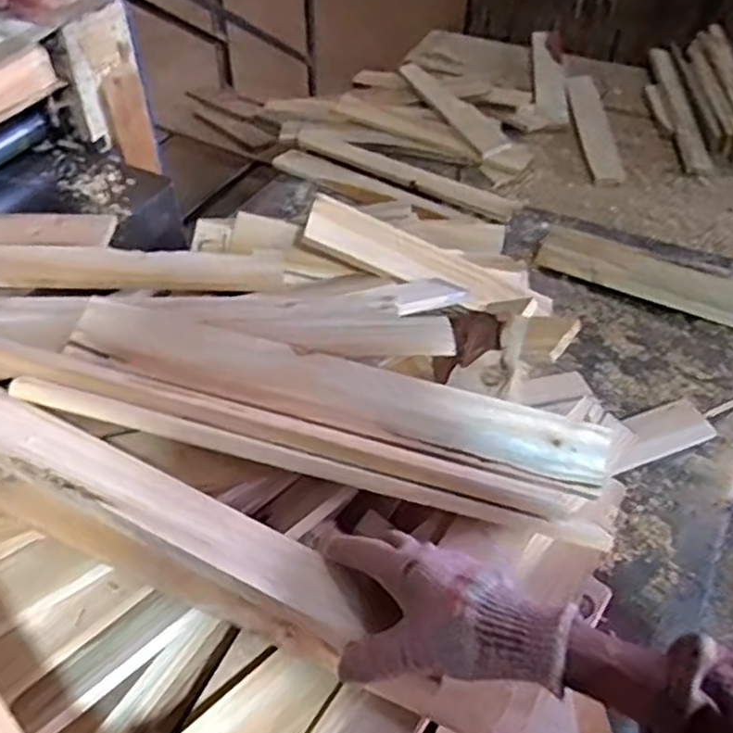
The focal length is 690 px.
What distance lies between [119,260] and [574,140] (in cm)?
109.4

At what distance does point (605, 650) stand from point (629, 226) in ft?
3.605

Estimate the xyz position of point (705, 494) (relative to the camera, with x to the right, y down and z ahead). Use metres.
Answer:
(0.439, 0.171, 0.937)

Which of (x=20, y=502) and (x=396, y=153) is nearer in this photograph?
(x=20, y=502)

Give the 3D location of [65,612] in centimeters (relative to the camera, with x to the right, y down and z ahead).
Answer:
(-25.9, 21.2, 55.3)

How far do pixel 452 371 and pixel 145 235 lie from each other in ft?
1.648

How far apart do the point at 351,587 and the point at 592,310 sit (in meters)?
0.848

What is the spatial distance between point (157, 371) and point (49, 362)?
0.314ft

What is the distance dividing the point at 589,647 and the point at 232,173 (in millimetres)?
2416

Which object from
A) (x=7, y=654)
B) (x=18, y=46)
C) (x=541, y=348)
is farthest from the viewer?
(x=18, y=46)

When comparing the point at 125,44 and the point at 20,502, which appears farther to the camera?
the point at 125,44

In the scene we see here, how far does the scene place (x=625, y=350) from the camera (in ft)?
3.738

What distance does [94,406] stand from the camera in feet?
1.827

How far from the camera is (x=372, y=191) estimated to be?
148.4 centimetres

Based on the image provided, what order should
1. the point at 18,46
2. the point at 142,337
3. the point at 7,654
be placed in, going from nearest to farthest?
1. the point at 7,654
2. the point at 142,337
3. the point at 18,46

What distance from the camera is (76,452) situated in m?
0.507

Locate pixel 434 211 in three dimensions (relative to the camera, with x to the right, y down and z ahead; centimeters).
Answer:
(12.6, -29.9, 140.5)

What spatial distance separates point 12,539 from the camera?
59.3 centimetres

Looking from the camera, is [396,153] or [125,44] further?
[396,153]

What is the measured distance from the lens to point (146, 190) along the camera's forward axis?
98.4 cm

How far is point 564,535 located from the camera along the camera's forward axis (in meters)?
0.576

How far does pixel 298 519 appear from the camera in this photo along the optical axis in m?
0.627

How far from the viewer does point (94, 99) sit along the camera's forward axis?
1026 millimetres
